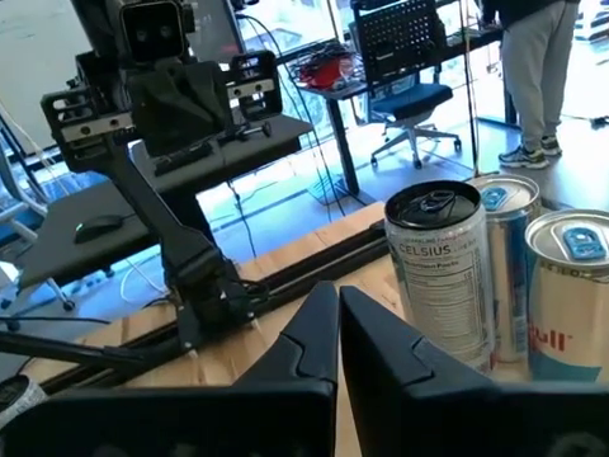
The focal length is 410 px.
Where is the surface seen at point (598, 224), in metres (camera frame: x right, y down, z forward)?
(0.154, -0.002, 0.212)

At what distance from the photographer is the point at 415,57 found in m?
2.286

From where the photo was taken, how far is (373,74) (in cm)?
223.2

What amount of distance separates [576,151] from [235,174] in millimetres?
2464

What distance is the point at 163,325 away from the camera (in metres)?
0.725

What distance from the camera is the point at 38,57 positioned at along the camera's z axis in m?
2.566

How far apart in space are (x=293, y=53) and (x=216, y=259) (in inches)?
107.40

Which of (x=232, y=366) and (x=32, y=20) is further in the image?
(x=32, y=20)

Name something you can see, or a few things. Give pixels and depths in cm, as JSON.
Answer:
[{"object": "blue-and-silver can", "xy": [581, 298], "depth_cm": 20.1}, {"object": "white can", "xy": [439, 273], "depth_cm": 22.7}]

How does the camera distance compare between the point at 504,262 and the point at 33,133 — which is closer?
the point at 504,262

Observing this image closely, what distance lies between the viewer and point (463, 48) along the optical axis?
237.1 centimetres

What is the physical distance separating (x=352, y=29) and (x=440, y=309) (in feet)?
7.518

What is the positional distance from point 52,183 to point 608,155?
143.92 inches

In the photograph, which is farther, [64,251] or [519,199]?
[64,251]

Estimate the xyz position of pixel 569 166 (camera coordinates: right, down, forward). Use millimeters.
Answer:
(1594, -371, 2443)

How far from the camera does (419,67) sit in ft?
7.597

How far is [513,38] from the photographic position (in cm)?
228.4

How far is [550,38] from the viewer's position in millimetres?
2289
